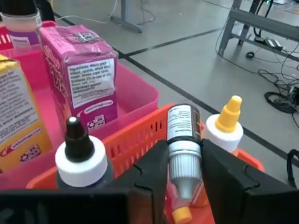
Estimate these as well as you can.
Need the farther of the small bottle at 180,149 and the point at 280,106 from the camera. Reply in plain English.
It would be the point at 280,106.
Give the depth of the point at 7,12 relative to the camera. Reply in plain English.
It's 28cm away.
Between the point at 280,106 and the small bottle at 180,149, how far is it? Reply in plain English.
About 201cm apart.
